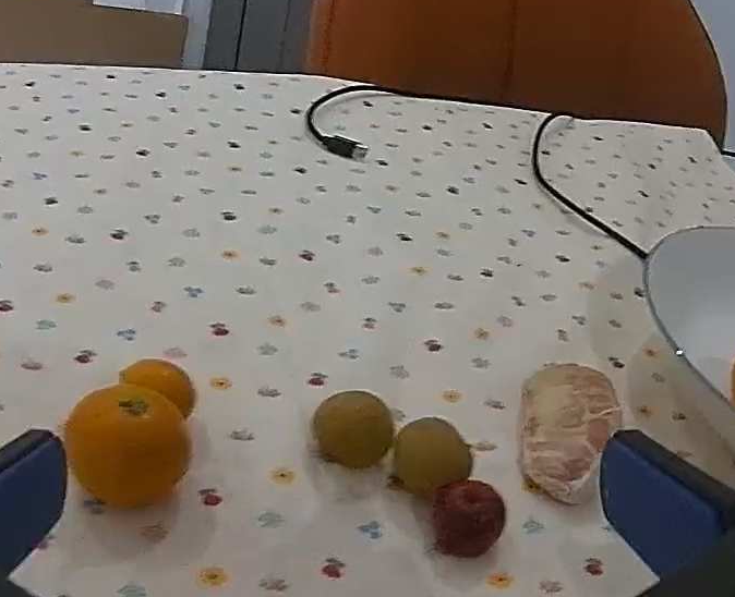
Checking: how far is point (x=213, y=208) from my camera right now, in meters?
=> 0.385 m
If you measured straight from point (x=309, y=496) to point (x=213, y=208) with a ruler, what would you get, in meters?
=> 0.178 m
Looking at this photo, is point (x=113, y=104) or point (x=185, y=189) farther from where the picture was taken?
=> point (x=113, y=104)
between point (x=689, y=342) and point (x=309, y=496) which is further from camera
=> point (x=689, y=342)
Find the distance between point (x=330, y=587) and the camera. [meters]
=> 0.225 m
